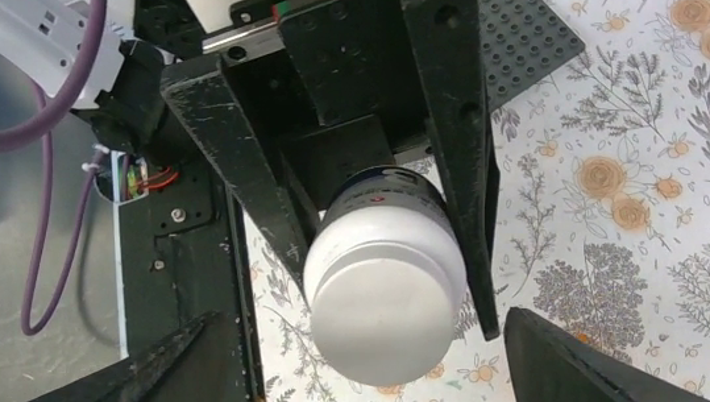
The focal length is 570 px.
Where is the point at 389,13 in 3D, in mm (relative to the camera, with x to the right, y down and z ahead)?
(11, -58, 183)

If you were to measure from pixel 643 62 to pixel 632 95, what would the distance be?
0.035 m

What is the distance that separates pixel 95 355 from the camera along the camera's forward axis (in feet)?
1.851

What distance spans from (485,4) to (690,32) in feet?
0.625

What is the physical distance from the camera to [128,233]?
0.605 metres

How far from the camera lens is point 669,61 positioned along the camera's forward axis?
1.700 ft

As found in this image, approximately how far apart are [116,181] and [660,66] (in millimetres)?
561

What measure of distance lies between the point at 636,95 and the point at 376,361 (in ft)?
1.507

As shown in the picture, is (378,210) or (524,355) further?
(378,210)

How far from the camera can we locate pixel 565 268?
0.478 meters

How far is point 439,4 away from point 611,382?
0.118 metres

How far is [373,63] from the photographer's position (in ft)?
0.648

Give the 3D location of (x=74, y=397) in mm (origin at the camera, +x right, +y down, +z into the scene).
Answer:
(-44, 31, 88)

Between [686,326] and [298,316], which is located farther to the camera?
[298,316]

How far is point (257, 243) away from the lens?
1.852 feet

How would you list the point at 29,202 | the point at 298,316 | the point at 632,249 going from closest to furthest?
the point at 632,249 < the point at 298,316 < the point at 29,202

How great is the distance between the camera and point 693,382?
1.381ft

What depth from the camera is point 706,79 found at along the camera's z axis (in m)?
0.503

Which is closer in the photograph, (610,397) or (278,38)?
(610,397)

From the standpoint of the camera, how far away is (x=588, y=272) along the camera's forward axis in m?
0.471

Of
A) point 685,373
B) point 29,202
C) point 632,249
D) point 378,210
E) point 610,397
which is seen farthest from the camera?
point 29,202

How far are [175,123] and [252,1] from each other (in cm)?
39.9

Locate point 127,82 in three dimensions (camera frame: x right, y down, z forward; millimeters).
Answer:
(-193, -99, 496)
